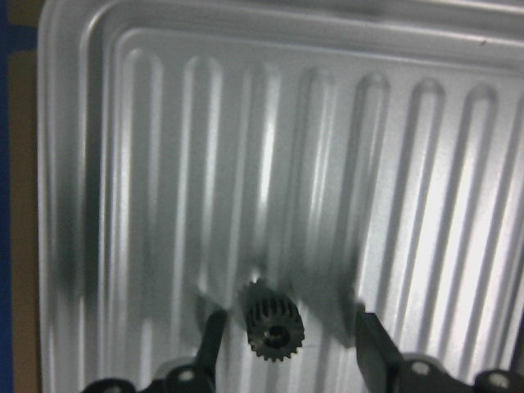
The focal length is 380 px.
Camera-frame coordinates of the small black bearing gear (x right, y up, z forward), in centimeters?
(0.4, -4.6, 14.2)
